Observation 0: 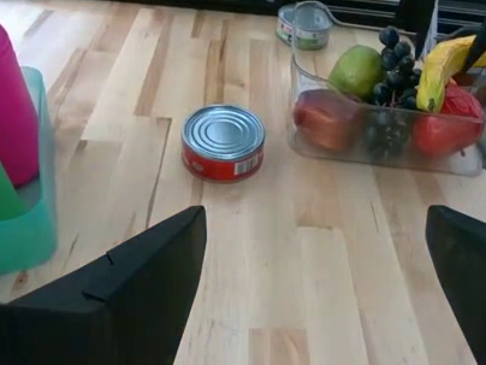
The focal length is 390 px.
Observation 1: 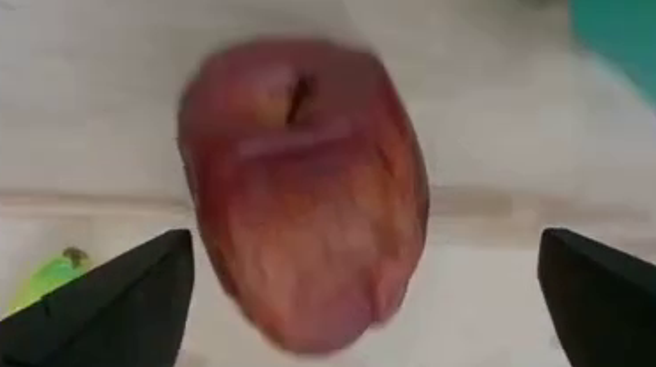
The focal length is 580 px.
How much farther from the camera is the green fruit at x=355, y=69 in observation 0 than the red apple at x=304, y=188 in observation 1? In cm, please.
32.9 centimetres
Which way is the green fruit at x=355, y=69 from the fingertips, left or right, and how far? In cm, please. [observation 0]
7.1 centimetres to the right
